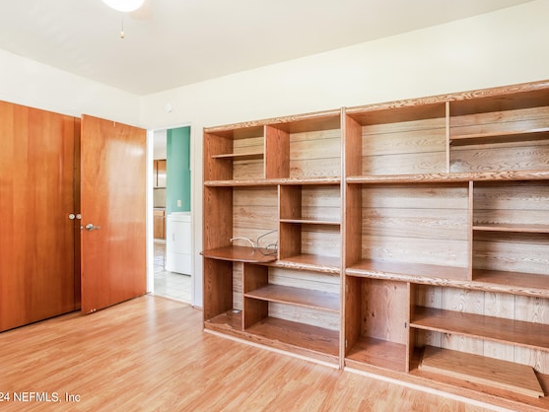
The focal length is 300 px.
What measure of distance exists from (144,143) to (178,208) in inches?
59.3

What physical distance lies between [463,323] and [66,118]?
13.5ft

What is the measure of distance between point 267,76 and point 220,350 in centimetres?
256

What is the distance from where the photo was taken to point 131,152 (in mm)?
3749

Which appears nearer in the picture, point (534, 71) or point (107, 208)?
point (534, 71)

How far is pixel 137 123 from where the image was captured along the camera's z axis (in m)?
4.01

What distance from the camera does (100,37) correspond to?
2567mm

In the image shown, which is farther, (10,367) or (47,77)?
(47,77)

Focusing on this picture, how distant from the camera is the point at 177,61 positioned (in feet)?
9.71

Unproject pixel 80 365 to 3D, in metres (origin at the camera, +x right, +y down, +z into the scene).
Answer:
(-1.44, 1.19, 2.31)

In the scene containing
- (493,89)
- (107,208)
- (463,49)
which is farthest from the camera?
(107,208)

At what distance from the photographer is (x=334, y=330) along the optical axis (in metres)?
2.62

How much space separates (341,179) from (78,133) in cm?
300

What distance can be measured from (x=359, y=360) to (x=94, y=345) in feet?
7.20

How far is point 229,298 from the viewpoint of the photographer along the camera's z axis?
3142 millimetres

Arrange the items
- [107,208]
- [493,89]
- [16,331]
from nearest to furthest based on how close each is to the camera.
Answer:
[493,89] < [16,331] < [107,208]

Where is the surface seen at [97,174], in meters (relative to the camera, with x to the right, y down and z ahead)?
(-1.91, -0.34, 3.34)

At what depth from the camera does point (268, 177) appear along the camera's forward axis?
2.50 metres

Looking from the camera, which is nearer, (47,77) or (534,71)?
(534,71)

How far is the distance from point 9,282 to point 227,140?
7.92ft

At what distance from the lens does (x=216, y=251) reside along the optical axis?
2.85 meters

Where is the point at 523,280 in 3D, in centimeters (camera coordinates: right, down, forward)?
(151, 45, 173)

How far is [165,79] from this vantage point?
3.41 meters
